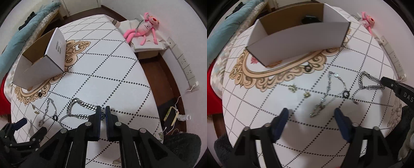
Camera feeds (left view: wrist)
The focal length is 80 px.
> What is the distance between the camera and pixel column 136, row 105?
13.3 centimetres.
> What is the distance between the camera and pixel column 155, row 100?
53.8 centimetres.
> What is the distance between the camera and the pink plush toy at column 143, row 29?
46.0 centimetres.
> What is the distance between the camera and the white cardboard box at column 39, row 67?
12.5 centimetres.
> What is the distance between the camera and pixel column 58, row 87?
16.4 centimetres.
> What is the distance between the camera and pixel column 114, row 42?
18.3 centimetres.
